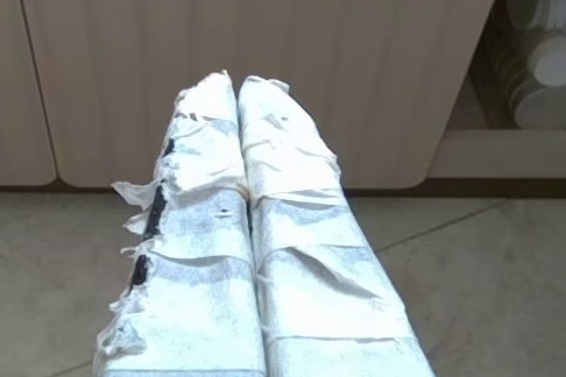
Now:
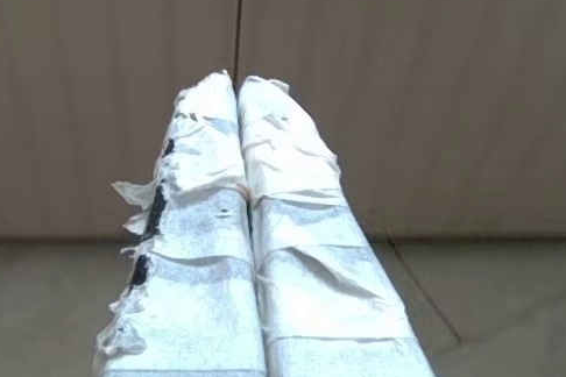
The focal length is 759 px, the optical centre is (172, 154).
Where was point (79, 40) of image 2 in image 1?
out of view
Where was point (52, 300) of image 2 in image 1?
out of view
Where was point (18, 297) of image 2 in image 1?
out of view
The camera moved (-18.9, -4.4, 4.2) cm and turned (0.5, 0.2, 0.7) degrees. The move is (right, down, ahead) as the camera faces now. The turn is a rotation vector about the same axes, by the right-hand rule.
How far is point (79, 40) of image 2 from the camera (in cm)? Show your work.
Same point in image 1: out of view, so can't triangulate
Estimated depth: about 60.6 cm
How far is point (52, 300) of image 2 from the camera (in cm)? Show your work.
Same point in image 1: out of view, so can't triangulate
Estimated depth: about 83.7 cm
